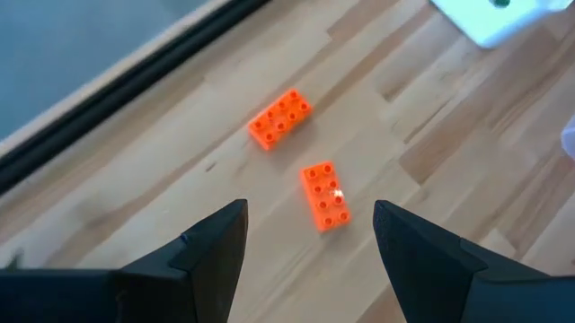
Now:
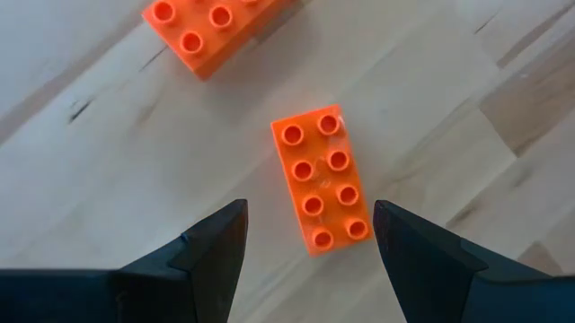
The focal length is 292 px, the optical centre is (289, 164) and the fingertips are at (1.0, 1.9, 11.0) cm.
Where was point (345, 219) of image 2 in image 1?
[337, 211]
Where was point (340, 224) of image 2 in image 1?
[335, 214]
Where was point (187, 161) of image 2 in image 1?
[259, 190]
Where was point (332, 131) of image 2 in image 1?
[329, 172]
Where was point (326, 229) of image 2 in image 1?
[329, 216]
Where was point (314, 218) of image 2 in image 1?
[323, 211]
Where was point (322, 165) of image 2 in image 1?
[325, 187]
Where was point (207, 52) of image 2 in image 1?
[275, 140]
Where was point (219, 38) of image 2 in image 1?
[280, 135]
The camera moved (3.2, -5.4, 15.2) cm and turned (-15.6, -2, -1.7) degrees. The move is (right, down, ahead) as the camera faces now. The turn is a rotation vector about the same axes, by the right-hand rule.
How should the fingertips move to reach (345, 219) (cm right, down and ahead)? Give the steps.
In image 1: (337, 211)
Lens distortion: small
Without the rotation = (337, 211) rotated by (15.6, 2, 1.7) degrees = (347, 133)
Disparity in y = 133 - 219 = -86 px
Pixels from centre = 133 - 164 = -31 px
Depth = (focal length * move down - pixels from centre * move ahead) / disparity = (292 * (-5.4) - (-31) * 15.2) / (-86) = (-1576.8 - (-471.2)) / (-86) = -1105.6 / (-86) = 12.9 cm
Right of the camera = (x - centre x) * depth / focal length = (345 - 289) * 12.9 / 292 = 2.5 cm
Down from the camera = (y - centre y) * depth / focal length = (219 - 164) * 12.9 / 292 = 2.4 cm
From the fingertips = (right, down, depth) - fingertips = (2.5, 2.4, 12.9) - (1.0, 1.9, 11.0) = (1.5, 0.5, 1.9) cm
Would closing now pinch that exact spot? no
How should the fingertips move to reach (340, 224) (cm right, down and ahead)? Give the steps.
In image 1: (335, 214)
Lens distortion: small
Without the rotation = (335, 214) rotated by (15.6, 2, 1.7) degrees = (345, 135)
Disparity in y = 135 - 224 = -89 px
Pixels from centre = 135 - 164 = -29 px
Depth = (focal length * move down - pixels from centre * move ahead) / disparity = (292 * (-5.4) - (-29) * 15.2) / (-89) = (-1576.8 - (-440.8)) / (-89) = -1136 / (-89) = 12.8 cm
Right of the camera = (x - centre x) * depth / focal length = (340 - 289) * 12.8 / 292 = 2.2 cm
Down from the camera = (y - centre y) * depth / focal length = (224 - 164) * 12.8 / 292 = 2.6 cm
From the fingertips = (right, down, depth) - fingertips = (2.2, 2.6, 12.8) - (1.0, 1.9, 11.0) = (1.2, 0.7, 1.8) cm
Would closing now pinch that exact spot? maybe
